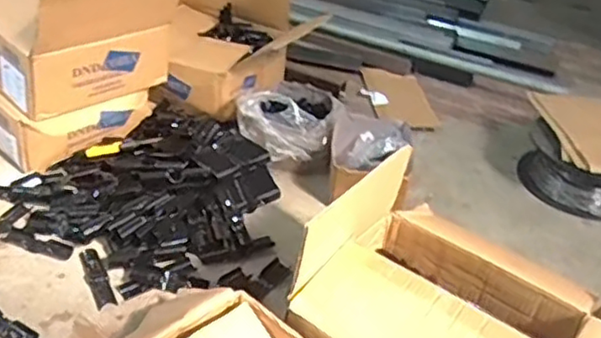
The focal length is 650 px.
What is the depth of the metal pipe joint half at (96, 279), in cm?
108.2
